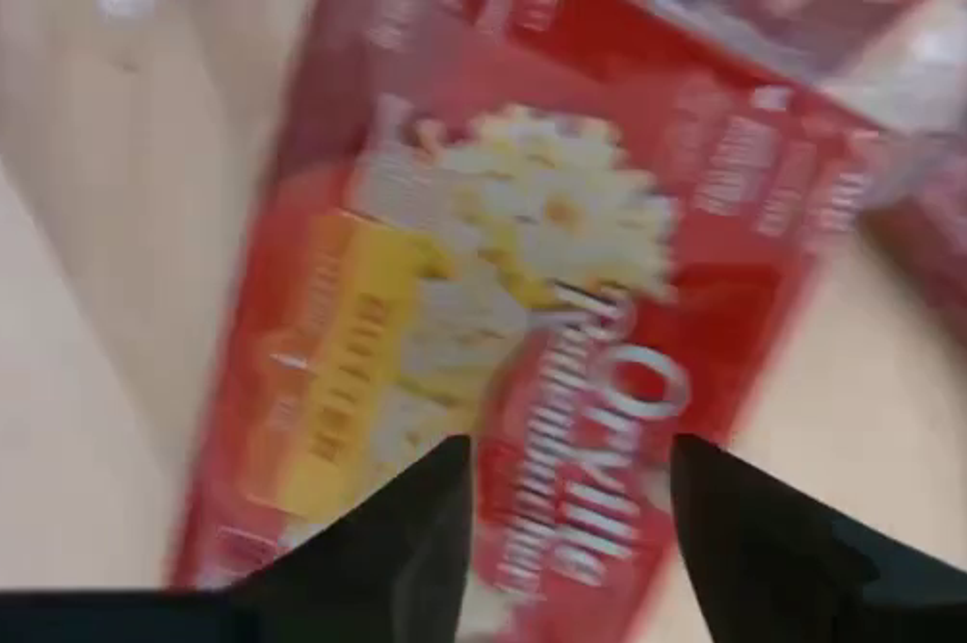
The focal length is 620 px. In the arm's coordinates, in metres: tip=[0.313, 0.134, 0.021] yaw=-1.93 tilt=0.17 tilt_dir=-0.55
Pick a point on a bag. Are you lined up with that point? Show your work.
Bag: pixel (563, 289)
Where the gripper would land: (565, 408)
Error right in the image ≈ -0.003 m
Error up in the image ≈ 0.029 m
Image right, in the arm's axes = (cos(yaw), sin(yaw)) = (cos(-1.93), sin(-1.93)) = (-0.352, -0.936)
Image up, in the arm's axes = (-sin(yaw), cos(yaw)) = (0.936, -0.352)
Move = error right × image right + error up × image up = -0.003 × (-0.352, -0.936) + 0.029 × (0.936, -0.352) = (0.028, -0.007) m
New position = tip + move = (0.313, 0.134) + (0.028, -0.007) = (0.341, 0.127) m
Distance to move = √(0.028² + (-0.007)²) = 0.029 m
Lined up (within 0.02 m)? 0.029 ≥ 0.02, so no
